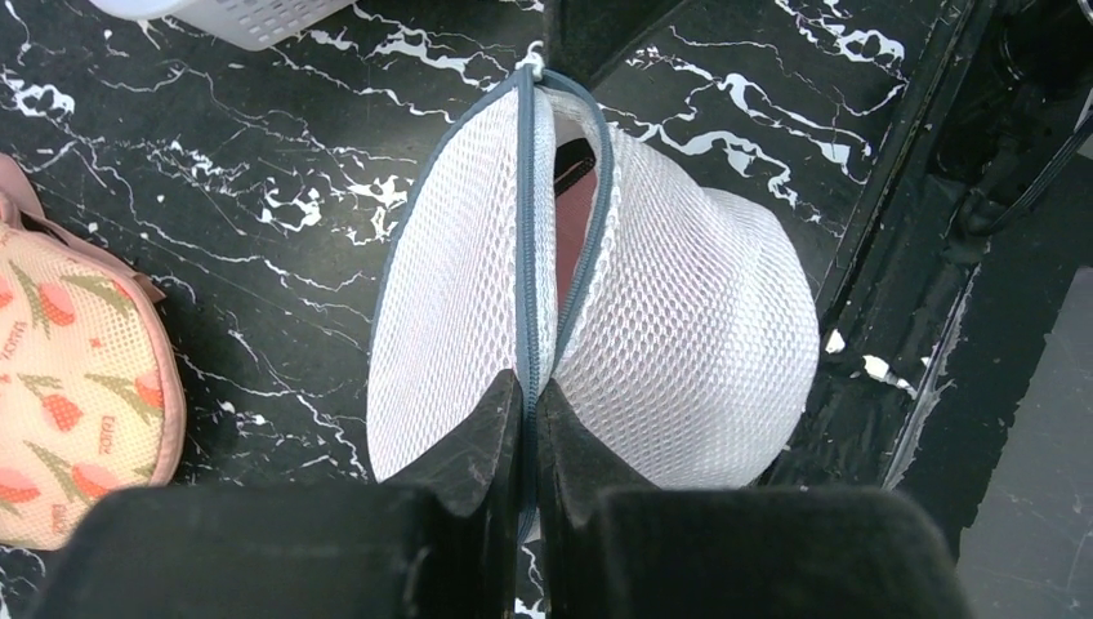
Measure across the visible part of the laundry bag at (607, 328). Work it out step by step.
True size: about 16.5 cm
Opposite edges: (393, 248), (803, 402)
Apparent size = sqrt((803 - 393)^2 + (402 - 248)^2) = 438 px
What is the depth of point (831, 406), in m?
0.338
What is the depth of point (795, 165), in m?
0.354
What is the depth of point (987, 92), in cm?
35.2
